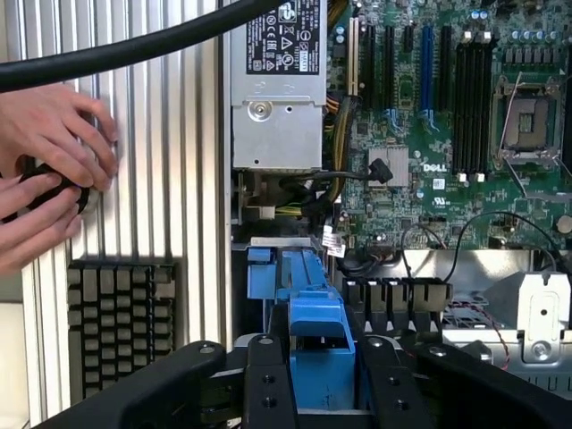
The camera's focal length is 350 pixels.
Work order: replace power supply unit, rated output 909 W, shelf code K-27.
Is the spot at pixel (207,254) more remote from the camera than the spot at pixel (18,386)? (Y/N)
N

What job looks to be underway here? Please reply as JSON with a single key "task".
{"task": "working inside an opened computer"}

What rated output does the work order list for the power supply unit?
The work order lists a rated output of 909 W.

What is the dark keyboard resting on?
The dark keyboard is resting on a ridged, silvery surface.

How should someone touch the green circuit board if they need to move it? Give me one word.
Gently

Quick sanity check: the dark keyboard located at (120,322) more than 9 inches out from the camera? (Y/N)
Y

